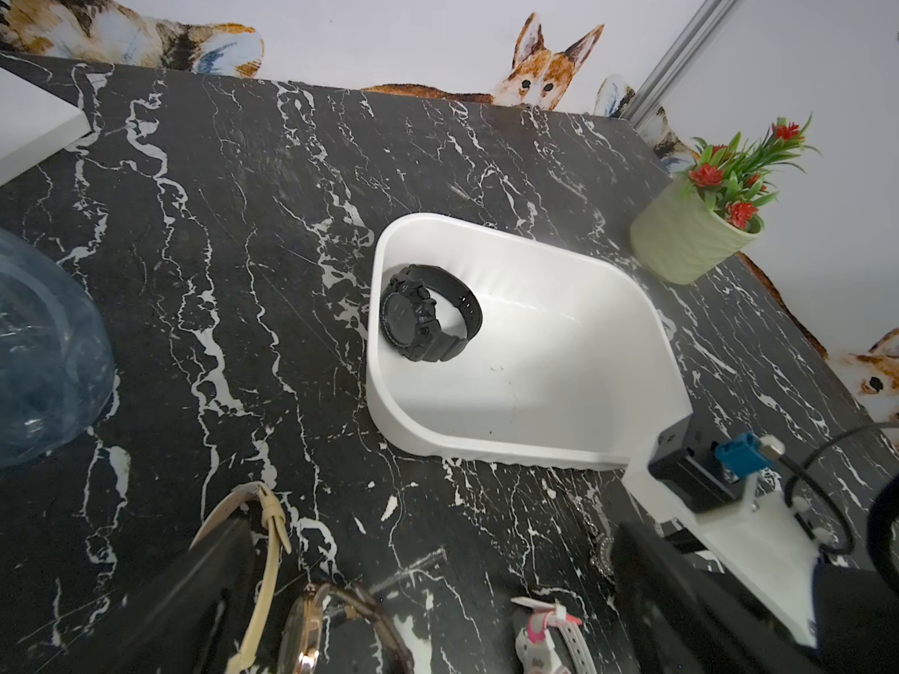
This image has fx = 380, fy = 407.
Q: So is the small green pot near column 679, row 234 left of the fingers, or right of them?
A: right
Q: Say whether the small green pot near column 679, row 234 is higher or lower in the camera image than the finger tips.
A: higher
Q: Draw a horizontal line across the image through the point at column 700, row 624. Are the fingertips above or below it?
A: above
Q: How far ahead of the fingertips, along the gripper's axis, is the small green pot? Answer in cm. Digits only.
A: 35.1
